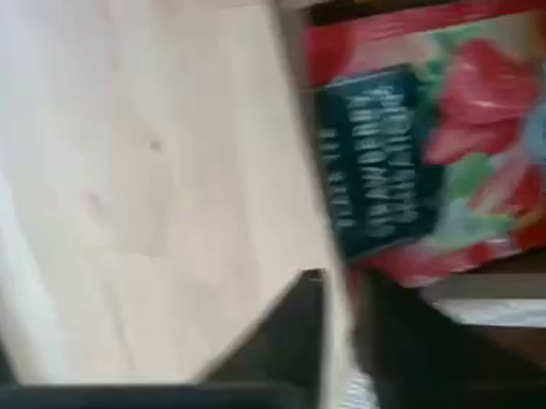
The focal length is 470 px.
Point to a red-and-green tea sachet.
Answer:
(476, 137)

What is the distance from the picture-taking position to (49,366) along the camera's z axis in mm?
312

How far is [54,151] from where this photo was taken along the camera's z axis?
221 millimetres

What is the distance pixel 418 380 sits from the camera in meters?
0.067

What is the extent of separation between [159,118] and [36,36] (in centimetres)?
6.5

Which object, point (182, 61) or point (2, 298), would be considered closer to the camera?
point (182, 61)

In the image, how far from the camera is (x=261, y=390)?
3.5 centimetres

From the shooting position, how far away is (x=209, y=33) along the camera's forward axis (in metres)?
0.161

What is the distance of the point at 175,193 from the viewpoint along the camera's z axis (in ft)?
0.654

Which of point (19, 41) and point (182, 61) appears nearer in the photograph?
point (182, 61)

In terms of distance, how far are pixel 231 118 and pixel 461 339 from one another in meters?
0.123

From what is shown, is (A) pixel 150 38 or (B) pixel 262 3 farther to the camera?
(A) pixel 150 38

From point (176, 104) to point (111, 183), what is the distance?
5.7 cm

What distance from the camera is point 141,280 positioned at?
23.3 cm

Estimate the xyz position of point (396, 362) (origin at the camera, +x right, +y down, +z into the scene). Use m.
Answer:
(0.020, 0.026, 0.076)

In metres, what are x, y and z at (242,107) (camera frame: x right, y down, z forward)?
(-0.011, -0.035, 0.167)

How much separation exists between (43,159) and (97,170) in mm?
33

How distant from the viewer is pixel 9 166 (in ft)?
0.788
